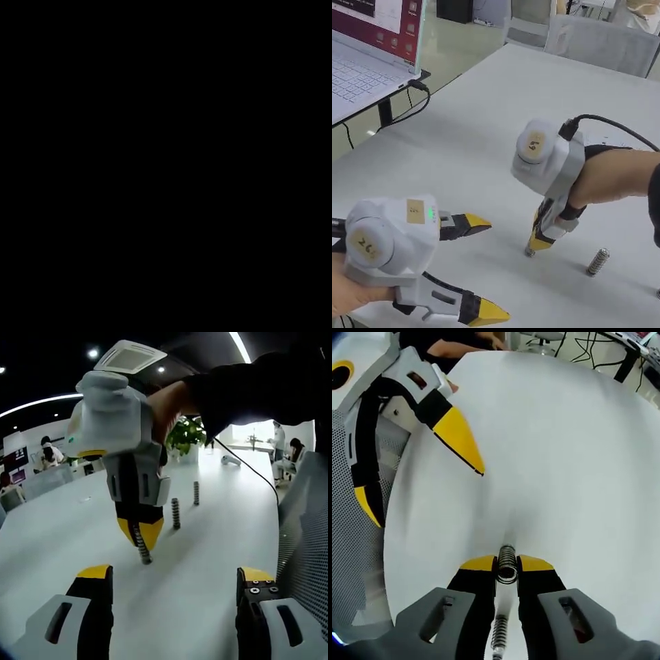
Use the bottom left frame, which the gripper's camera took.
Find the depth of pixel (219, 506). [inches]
13.3 inches.
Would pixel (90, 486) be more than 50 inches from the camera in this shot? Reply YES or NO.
NO.
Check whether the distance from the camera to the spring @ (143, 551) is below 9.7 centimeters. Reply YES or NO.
NO.
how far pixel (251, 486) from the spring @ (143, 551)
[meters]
0.427 meters.
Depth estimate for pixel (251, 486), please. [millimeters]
438 millimeters.
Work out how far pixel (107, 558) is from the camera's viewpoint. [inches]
8.4 inches.
